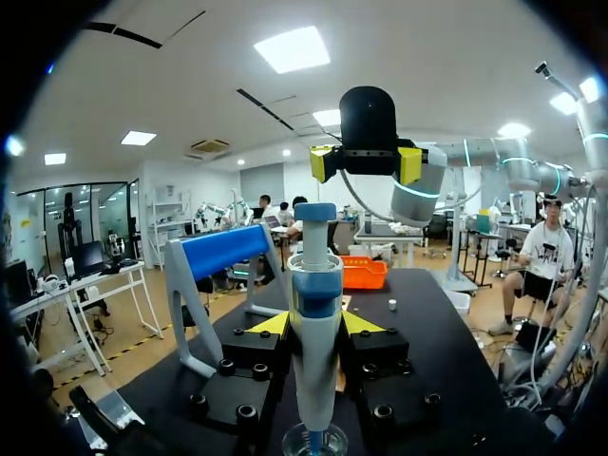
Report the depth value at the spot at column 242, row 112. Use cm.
approx. 250.6 cm
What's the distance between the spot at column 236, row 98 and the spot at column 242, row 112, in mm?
approx. 455 mm
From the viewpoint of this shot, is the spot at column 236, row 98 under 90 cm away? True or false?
false
